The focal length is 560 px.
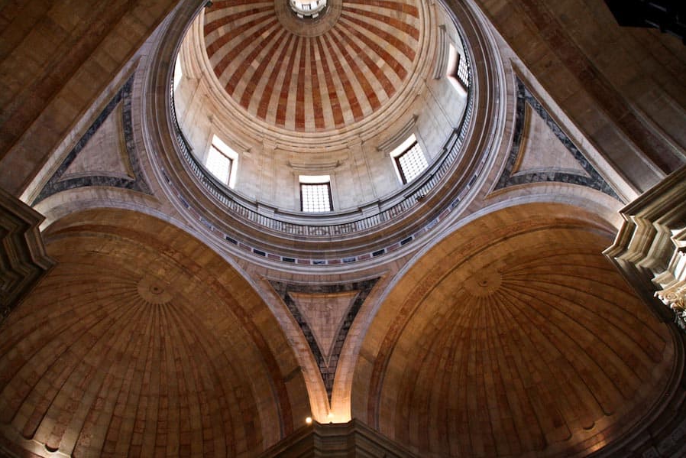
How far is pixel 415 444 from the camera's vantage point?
1385 centimetres

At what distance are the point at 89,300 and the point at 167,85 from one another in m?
5.50

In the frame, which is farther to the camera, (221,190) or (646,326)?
(221,190)

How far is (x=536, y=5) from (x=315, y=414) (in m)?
9.38

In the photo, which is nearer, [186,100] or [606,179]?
[606,179]

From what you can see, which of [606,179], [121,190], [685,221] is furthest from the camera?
[121,190]

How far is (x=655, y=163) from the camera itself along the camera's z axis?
880 cm

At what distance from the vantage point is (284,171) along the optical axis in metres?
18.9

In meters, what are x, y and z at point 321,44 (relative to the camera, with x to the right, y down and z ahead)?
(-0.84, -7.09, 21.73)

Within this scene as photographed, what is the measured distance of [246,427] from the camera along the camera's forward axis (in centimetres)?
1396

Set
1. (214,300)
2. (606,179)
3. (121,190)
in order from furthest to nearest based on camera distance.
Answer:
1. (214,300)
2. (121,190)
3. (606,179)

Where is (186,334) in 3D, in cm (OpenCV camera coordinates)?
(-399, 269, 1440)

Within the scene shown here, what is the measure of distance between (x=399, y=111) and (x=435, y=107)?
180cm

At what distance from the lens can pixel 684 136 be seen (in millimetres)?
8655

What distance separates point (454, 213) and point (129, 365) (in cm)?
892

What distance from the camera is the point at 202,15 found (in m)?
18.5

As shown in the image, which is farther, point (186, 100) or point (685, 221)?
point (186, 100)

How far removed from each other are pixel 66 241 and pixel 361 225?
770 centimetres

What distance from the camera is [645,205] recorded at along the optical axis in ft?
27.7

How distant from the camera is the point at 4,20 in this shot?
841 centimetres

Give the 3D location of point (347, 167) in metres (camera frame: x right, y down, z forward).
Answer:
(0.14, -2.10, 19.15)

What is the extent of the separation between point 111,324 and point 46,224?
199 inches

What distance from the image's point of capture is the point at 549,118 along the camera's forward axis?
445 inches
